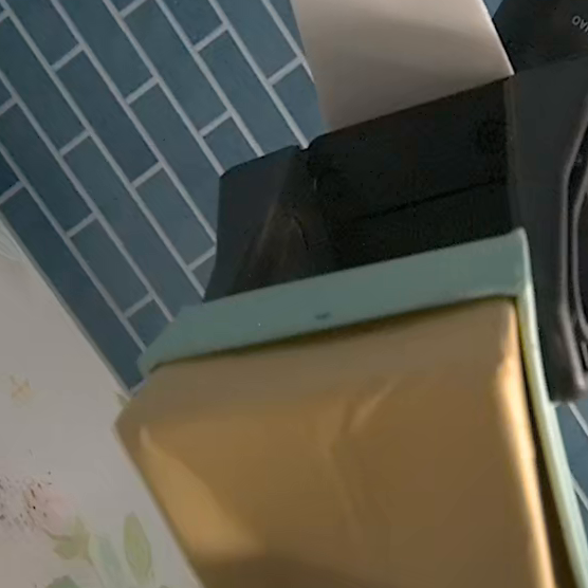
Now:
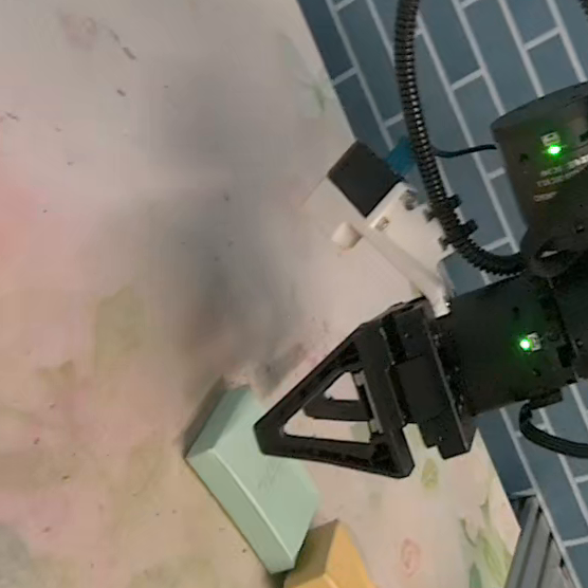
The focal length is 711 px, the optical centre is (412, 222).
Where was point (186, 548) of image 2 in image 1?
out of view
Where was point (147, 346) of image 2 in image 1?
out of view
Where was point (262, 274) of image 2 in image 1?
out of view
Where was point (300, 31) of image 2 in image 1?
out of view
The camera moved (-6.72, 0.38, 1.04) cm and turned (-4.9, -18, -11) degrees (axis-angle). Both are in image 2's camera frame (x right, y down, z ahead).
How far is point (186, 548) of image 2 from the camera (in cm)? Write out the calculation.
Same point in image 1: out of view, so can't triangulate
Estimated depth ≈ 33.4 cm
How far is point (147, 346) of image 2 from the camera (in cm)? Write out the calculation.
Same point in image 1: out of view, so can't triangulate
Estimated depth ≈ 35.5 cm
